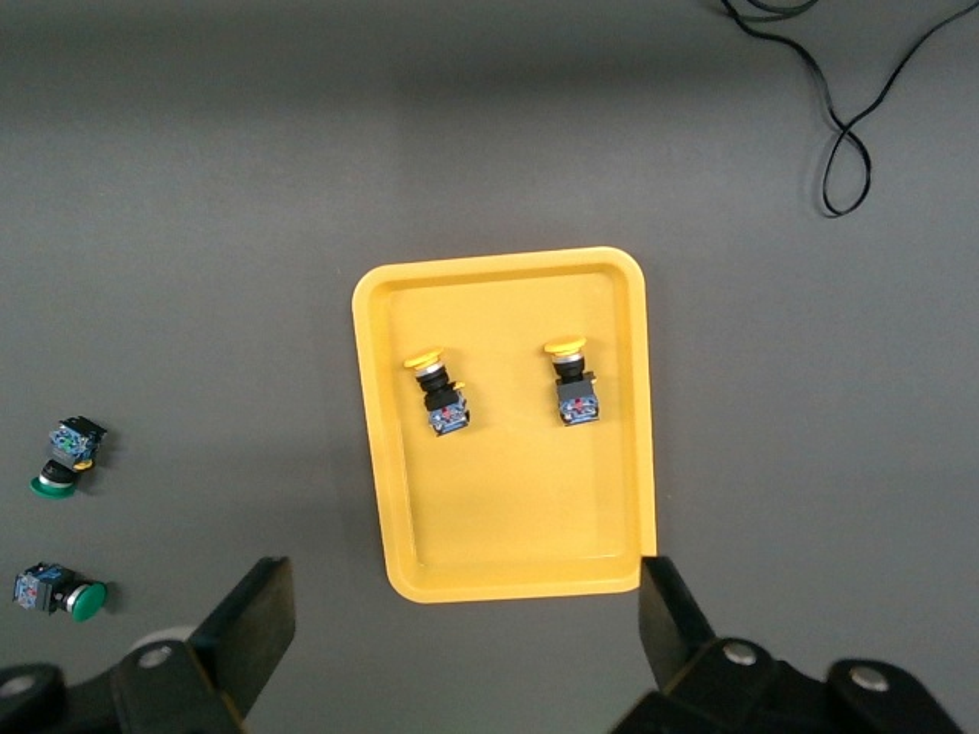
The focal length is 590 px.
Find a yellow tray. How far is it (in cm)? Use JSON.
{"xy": [517, 505], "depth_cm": 59.9}
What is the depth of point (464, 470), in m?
0.595
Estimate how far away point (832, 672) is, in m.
0.098
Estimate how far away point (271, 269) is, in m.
0.574
